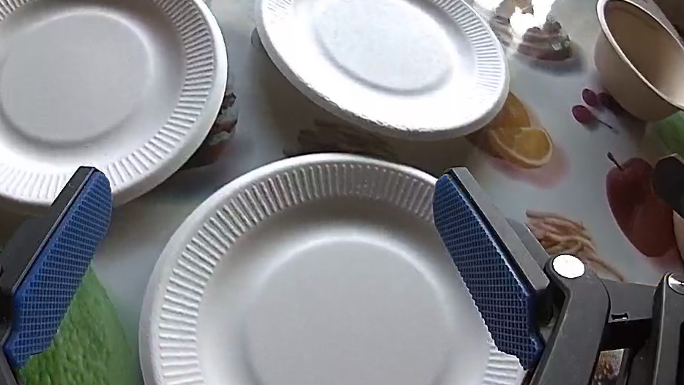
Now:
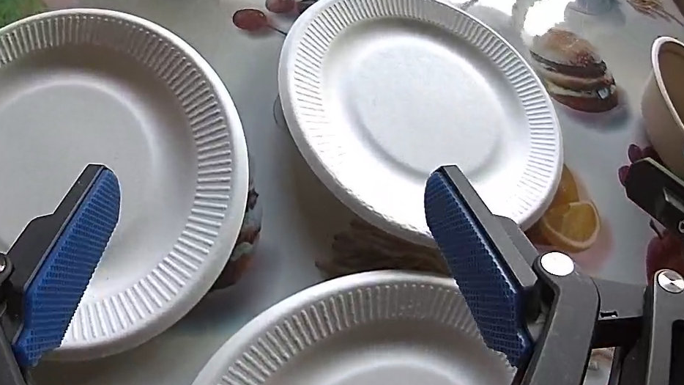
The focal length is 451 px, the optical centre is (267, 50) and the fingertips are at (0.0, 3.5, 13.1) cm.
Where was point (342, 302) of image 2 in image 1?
[303, 176]
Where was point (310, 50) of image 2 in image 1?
out of view
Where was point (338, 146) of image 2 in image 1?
[305, 62]
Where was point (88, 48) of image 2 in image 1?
out of view
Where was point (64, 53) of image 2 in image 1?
out of view
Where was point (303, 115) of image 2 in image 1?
[274, 34]
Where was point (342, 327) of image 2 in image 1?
[303, 199]
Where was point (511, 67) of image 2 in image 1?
[462, 15]
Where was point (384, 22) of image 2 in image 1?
out of view
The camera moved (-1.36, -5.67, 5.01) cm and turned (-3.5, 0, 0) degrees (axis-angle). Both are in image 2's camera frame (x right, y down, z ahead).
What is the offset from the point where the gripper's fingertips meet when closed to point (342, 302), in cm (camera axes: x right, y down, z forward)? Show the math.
Same point in image 1: (303, 176)
Lens distortion: too large to triangulate
Depth by eye ≈ 16.2 cm
Right of the camera ≈ 3.0 cm
Down from the camera ≈ 10.3 cm
From the fingertips = (right, down, depth) − fingertips = (3.0, 10.3, 16.2) − (0.0, 3.5, 13.1) = (3.0, 6.8, 3.1) cm
Would closing now pinch that exact spot? no
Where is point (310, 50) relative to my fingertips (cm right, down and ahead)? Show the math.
Same point in image 1: out of view, so can't triangulate
Depth by eye ≈ 24.3 cm
Right of the camera = (x − centre x) × depth / focal length = (310 − 267) × 24.3 / 451 = 2.3 cm
Down from the camera = (y − centre y) × depth / focal length = (50 − 50) × 24.3 / 451 = 0.0 cm
From the fingertips = (right, down, depth) − fingertips = (2.3, 0.0, 24.3) − (0.0, 3.5, 13.1) = (2.3, -3.5, 11.2) cm
Would closing now pinch that exact spot? no
